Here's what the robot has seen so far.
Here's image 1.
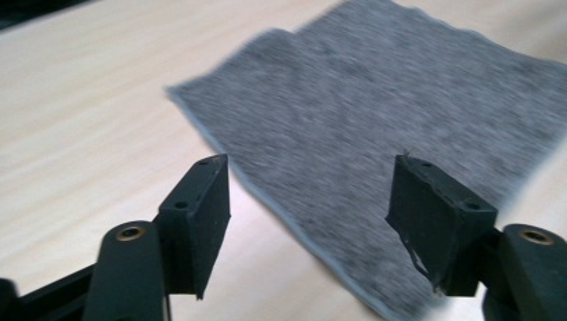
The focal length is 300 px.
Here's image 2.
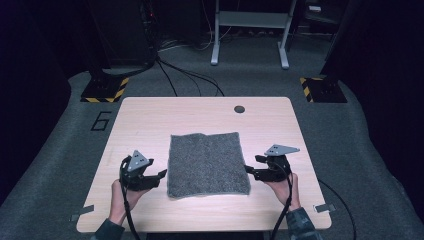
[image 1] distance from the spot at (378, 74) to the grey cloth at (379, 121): 61mm
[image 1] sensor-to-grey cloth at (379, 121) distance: 256mm
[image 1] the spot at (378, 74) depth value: 290mm
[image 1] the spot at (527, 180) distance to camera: 217mm
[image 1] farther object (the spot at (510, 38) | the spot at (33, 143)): the spot at (510, 38)
